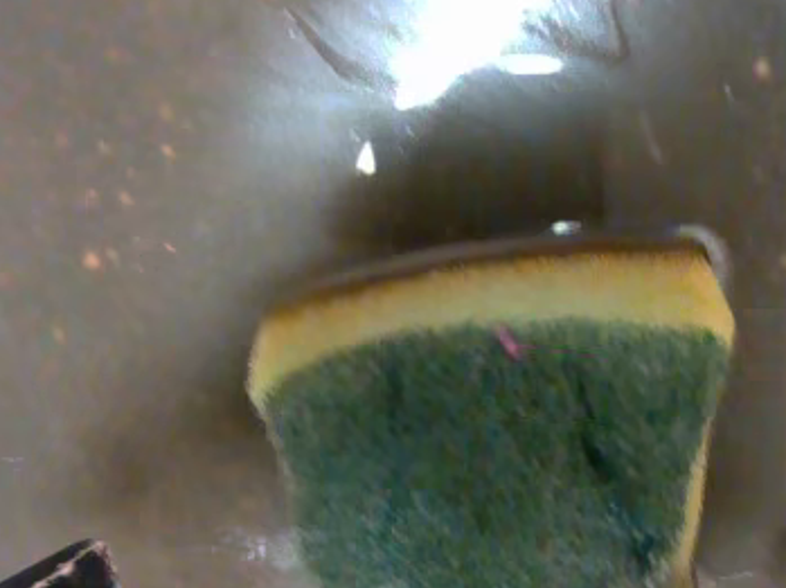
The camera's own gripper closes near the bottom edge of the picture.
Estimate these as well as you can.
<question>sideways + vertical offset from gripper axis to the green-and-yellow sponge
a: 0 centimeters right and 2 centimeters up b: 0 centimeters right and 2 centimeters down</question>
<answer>a</answer>
